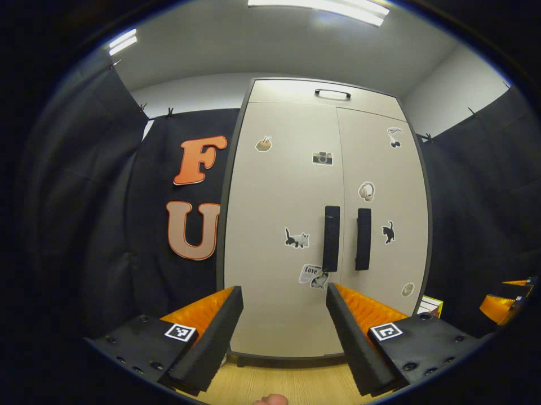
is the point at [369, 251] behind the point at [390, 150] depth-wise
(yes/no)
no
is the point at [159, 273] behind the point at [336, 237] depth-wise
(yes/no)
yes
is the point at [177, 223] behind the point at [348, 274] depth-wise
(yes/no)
yes
